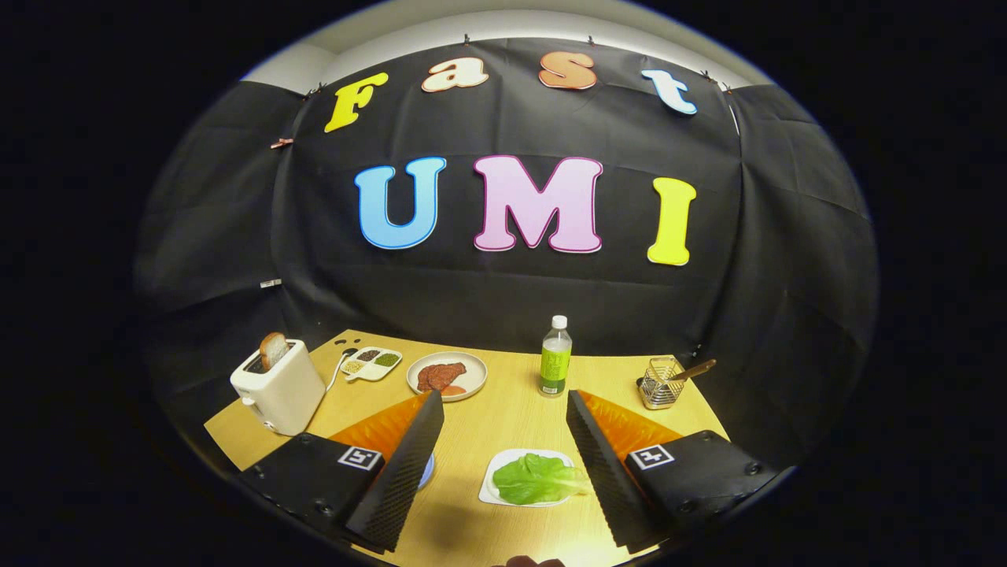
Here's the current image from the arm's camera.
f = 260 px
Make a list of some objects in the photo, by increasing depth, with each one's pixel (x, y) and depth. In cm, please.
metal wire basket: [658, 389], 42.5 cm
green bottle: [557, 345], 49.5 cm
brown meat: [438, 376], 57.6 cm
white tray: [370, 372], 59.2 cm
white round plate: [474, 377], 61.6 cm
colorful letter sign: [676, 195], 62.1 cm
colorful letter sign: [569, 194], 65.7 cm
colorful letter sign: [372, 183], 69.8 cm

